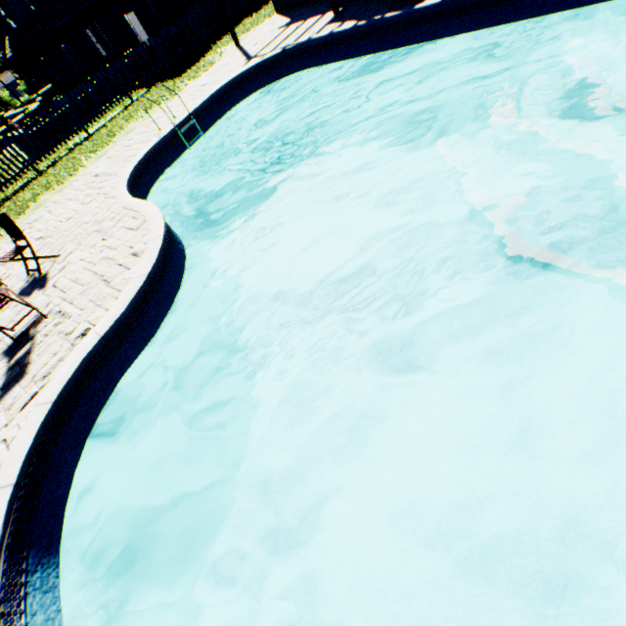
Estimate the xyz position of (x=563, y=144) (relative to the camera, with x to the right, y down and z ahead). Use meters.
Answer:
(4.71, -3.17, 5.88)

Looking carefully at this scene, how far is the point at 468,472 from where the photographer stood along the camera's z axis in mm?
4129

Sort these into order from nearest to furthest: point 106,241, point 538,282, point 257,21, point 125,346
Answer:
1. point 125,346
2. point 538,282
3. point 106,241
4. point 257,21

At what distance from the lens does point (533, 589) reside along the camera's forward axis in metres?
3.35

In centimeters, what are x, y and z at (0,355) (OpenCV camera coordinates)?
(-512, 70, 513)

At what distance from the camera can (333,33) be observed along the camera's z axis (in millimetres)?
8883

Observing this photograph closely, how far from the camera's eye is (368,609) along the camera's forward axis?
3.72 m

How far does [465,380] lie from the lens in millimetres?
4797

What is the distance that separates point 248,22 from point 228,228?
38.4 feet

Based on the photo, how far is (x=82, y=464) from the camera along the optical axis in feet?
13.7

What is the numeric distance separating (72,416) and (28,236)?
267 inches

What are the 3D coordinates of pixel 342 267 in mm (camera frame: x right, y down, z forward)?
(676, -1031, 7094)

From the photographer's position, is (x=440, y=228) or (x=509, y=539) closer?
(x=509, y=539)

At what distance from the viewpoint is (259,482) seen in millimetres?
5008

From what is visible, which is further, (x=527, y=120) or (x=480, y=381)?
(x=527, y=120)

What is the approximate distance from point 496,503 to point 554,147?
20.7 ft

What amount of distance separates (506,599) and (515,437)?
1.74m

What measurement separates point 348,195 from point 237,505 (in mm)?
7575

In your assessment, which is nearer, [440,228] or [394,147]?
[440,228]

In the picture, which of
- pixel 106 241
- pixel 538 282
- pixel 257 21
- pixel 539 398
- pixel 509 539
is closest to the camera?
pixel 509 539

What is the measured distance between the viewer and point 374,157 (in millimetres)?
9203

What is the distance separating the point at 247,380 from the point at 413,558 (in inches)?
152

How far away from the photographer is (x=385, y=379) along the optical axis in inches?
207
